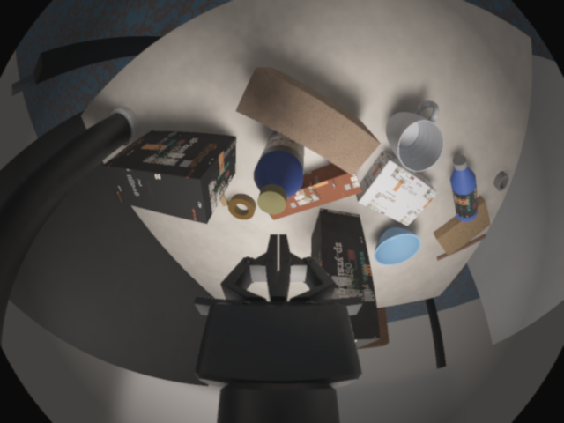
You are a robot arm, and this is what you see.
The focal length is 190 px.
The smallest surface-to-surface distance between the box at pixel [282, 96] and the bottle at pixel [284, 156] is 1.9 cm.
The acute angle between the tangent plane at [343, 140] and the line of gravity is 90 degrees.
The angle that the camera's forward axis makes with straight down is 42 degrees.
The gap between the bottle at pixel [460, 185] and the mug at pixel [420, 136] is 8.1 cm.
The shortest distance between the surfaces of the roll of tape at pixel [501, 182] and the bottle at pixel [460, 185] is 9.1 cm.
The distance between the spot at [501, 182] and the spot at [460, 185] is 22.4 cm.
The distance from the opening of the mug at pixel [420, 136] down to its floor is 6.9 cm.
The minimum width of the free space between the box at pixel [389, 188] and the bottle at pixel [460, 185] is 4.1 cm.
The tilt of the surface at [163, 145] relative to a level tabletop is 90 degrees.
